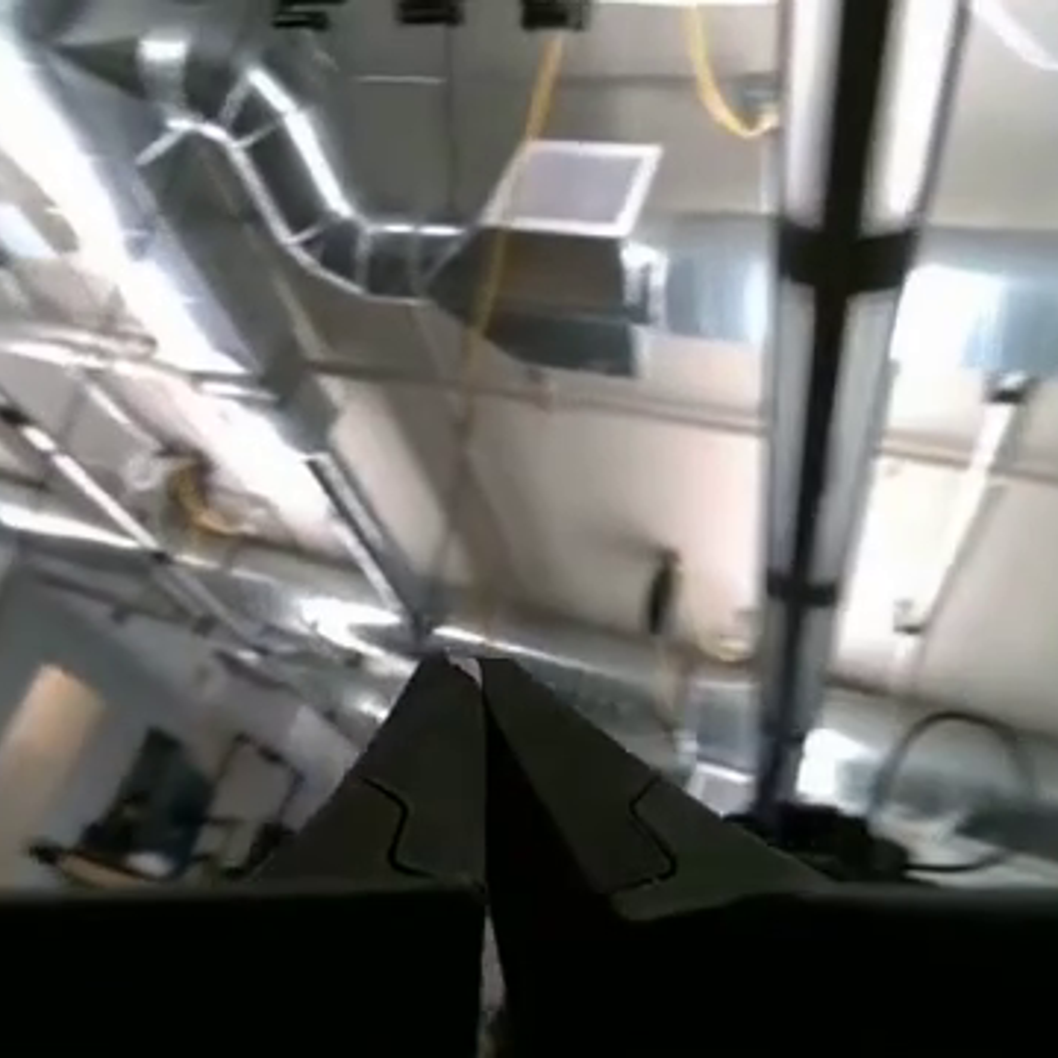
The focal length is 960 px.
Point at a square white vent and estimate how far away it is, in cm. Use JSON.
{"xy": [577, 186], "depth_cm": 241.8}
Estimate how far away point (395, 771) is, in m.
0.07
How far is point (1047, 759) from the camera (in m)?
3.72
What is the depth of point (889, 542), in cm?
302.8
